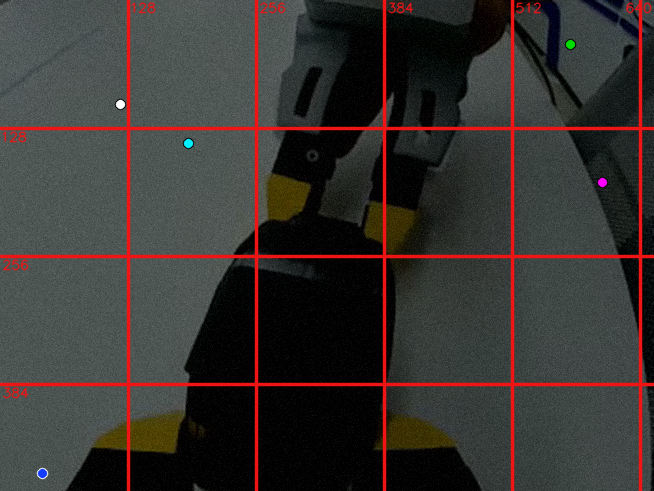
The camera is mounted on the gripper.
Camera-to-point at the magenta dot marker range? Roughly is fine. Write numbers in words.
thirty-one centimetres
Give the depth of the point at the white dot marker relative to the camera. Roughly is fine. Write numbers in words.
twenty-eight centimetres
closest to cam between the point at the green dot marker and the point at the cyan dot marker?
the point at the cyan dot marker
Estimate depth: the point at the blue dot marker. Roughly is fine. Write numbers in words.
eleven centimetres
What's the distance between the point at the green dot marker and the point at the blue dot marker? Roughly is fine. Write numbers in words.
three hundred five centimetres
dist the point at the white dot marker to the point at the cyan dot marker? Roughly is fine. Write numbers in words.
ten centimetres
